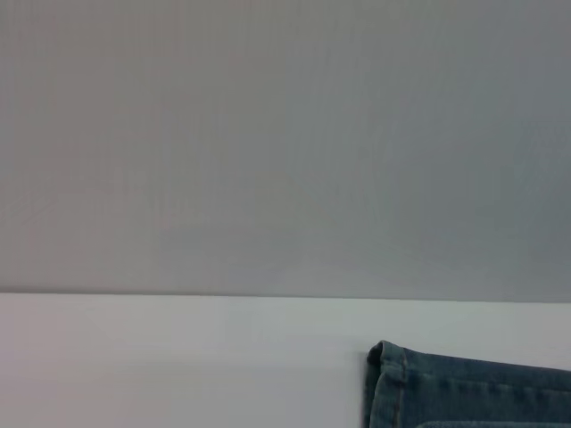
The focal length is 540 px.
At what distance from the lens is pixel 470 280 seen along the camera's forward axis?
447 millimetres

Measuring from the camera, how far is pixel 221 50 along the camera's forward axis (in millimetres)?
291

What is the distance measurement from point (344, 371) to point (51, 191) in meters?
0.24

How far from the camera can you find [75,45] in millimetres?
285

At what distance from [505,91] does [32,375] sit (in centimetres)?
34.9

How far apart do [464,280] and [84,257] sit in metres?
0.30

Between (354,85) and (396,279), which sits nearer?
(354,85)

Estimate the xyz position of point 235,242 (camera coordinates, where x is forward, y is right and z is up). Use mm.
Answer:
(400, -32, -19)

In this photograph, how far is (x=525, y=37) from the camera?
299mm

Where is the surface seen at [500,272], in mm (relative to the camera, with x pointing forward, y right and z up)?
(444, 179, -45)

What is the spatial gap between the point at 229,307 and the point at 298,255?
2.80 inches

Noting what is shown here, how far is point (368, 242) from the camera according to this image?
1.342ft

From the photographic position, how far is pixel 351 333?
42.6cm

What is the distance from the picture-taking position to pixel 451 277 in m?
0.44

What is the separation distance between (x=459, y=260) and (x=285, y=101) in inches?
8.11

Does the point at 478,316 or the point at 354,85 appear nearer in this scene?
the point at 354,85

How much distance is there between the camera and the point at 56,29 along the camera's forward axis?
27.8cm

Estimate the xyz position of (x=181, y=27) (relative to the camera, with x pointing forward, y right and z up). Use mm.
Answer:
(281, -50, 97)

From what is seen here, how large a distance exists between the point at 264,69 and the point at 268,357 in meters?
0.21

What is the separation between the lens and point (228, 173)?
0.35 metres
